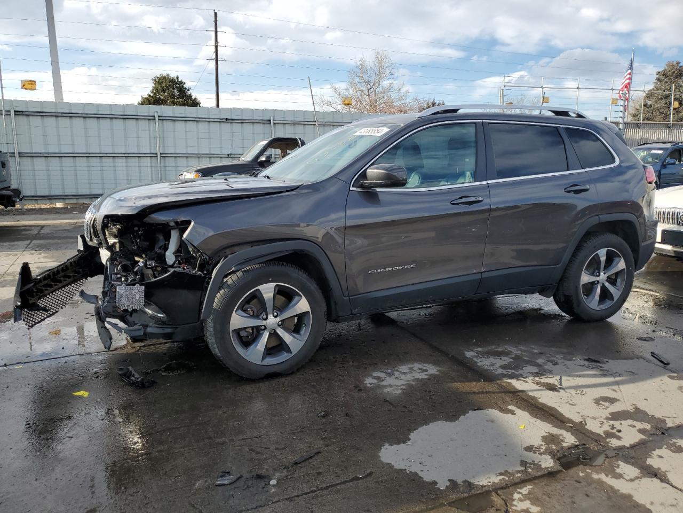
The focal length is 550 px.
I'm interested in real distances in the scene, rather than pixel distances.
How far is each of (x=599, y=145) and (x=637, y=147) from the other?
1108 cm

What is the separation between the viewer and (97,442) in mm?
2971

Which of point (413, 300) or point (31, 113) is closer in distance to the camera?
point (413, 300)

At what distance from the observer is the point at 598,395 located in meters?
3.59

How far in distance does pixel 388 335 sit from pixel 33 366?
2775mm

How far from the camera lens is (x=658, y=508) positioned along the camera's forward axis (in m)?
2.45

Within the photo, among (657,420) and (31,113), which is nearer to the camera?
(657,420)

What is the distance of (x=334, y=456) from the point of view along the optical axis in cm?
286

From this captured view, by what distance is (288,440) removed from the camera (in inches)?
119

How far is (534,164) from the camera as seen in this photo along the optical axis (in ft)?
15.2

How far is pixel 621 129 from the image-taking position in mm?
29188

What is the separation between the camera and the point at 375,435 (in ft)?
10.0

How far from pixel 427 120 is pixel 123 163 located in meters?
14.9

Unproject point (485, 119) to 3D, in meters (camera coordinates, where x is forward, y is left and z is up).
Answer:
(4.48, -1.18, 1.12)

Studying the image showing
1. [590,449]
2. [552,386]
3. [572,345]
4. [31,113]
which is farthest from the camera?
[31,113]

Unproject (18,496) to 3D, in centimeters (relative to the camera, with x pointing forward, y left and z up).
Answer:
(250, 147, -109)

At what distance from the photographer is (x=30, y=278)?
4074 millimetres

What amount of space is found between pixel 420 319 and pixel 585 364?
1555 millimetres

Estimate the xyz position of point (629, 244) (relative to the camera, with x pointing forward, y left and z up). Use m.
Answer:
(5.23, -2.75, 0.11)

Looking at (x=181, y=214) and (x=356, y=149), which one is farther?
(x=356, y=149)

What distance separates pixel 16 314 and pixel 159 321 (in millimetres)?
1258

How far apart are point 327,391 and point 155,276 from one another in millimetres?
1358

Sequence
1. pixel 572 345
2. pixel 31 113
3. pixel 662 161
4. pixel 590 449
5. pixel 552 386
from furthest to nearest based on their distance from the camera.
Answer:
pixel 31 113
pixel 662 161
pixel 572 345
pixel 552 386
pixel 590 449
